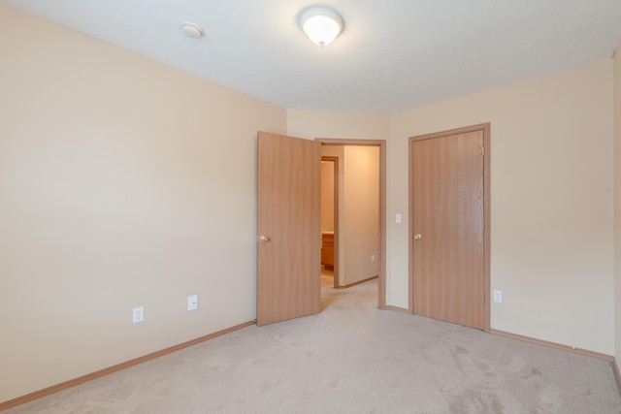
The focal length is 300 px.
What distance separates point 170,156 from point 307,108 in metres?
1.63

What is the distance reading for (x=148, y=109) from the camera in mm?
2354

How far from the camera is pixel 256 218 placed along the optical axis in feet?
10.3

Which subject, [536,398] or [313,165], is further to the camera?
[313,165]

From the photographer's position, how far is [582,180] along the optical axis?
244 centimetres

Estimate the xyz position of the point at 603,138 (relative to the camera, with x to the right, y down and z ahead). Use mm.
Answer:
(2292, -540, 2363)

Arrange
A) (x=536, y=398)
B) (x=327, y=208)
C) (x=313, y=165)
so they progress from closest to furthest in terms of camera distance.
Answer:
(x=536, y=398)
(x=313, y=165)
(x=327, y=208)

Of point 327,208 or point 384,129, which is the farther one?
point 327,208

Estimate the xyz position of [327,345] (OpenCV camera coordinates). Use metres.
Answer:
(0.15, 1.20, 2.61)

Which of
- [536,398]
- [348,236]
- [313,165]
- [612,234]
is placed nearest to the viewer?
[536,398]

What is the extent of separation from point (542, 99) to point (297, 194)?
240cm

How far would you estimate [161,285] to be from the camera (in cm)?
244

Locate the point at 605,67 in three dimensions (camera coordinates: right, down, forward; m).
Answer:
(2.31, -1.09, 2.36)

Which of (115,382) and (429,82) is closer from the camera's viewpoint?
(115,382)

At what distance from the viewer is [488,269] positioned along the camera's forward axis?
9.55 feet

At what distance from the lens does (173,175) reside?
2500 millimetres

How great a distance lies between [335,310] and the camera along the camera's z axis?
3.54m

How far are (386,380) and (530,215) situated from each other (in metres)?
1.91

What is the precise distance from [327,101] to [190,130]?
4.70 feet

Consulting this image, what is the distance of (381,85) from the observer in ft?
9.23

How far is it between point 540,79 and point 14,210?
4.01m

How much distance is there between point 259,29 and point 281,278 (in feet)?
7.46

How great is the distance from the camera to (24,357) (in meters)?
1.82
